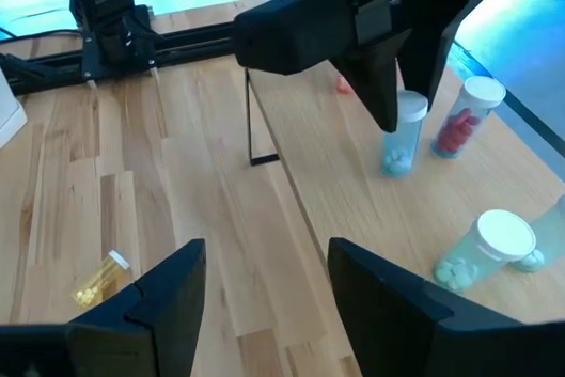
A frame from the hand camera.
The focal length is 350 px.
how much distance between gripper fingers and the white cap located at column 483, row 90
a) 0.325 m
b) 0.221 m
b) 0.221 m
